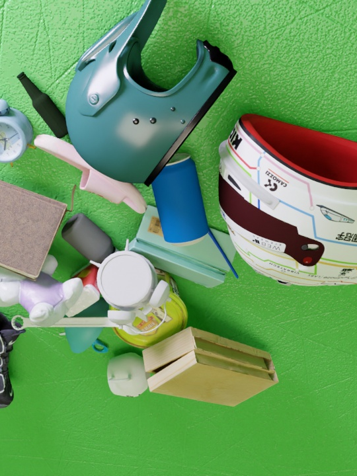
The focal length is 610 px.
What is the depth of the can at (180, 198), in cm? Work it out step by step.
Edges: (174, 156), (194, 241)
Real span across the view ≈ 15.0 cm
Apparent span = √((194 - 174)² + (241 - 156)²) = 87 px
Distance = focal length × real span / apparent span = 610 × 15.0 / 87 = 105.2 cm
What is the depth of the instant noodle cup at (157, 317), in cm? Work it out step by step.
Edges: (172, 278), (126, 343)
Real span across the view ≈ 15.3 cm
Apparent span = √((172 - 126)² + (343 - 278)²) = 80 px
Distance = focal length × real span / apparent span = 610 × 15.3 / 80 = 116.7 cm
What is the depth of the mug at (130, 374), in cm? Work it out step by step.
Edges: (127, 352), (127, 396)
Real span across the view ≈ 9.1 cm
Apparent span = 396 - 352 = 44 px
Distance = focal length × real span / apparent span = 610 × 9.1 / 44 = 126.2 cm
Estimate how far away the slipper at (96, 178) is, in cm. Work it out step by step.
Edges: (34, 139), (144, 211)
Real span across the view ≈ 22.2 cm
Apparent span = √((144 - 34)² + (211 - 139)²) = 131 px
Distance = focal length × real span / apparent span = 610 × 22.2 / 131 = 103.4 cm
